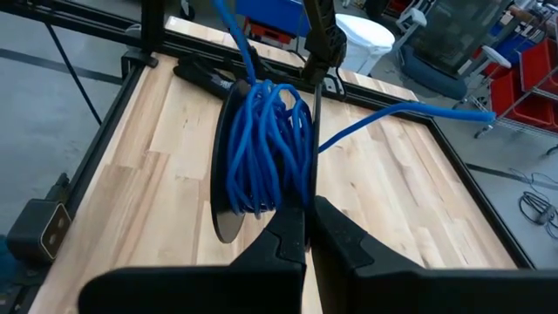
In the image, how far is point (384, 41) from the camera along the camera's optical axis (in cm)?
173.1

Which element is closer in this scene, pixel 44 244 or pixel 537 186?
pixel 44 244

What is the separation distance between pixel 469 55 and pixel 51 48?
9.165 ft

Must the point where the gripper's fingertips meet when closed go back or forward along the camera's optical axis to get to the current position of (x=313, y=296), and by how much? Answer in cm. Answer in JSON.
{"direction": "forward", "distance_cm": 24.4}

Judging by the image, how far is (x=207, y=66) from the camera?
1.901ft

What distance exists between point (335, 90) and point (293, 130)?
24.06 inches

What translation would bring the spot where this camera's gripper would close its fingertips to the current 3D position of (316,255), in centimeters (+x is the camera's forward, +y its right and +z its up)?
(-2.3, 0.0, -1.1)

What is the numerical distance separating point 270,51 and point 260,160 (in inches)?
27.53

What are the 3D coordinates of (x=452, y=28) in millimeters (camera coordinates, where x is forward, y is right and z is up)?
(2059, 1265, 963)

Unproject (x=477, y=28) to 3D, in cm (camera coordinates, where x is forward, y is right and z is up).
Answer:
(203.3, 143.4, 95.1)

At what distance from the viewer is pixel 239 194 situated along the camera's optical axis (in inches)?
4.59

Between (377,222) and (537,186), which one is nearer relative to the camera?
(377,222)

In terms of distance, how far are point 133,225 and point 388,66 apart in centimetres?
227.9

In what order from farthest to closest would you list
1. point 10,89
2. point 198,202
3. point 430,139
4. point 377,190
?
point 10,89, point 430,139, point 377,190, point 198,202

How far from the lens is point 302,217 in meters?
0.082

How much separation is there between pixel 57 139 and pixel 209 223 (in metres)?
1.243

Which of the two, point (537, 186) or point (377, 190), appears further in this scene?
point (537, 186)

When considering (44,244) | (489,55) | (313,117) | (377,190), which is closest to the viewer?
(313,117)

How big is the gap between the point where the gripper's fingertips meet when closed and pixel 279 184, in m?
0.015

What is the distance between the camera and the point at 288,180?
115mm

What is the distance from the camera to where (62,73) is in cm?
148.0

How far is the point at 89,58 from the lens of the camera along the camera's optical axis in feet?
5.349

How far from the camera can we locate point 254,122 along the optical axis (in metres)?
0.121

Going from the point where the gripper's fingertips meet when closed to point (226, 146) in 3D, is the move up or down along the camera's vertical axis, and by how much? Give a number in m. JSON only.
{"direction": "up", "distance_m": 0.024}

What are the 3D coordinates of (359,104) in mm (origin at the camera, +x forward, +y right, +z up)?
(727, 204, 141)

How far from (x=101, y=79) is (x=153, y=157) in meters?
1.462

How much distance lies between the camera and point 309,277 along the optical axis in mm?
368
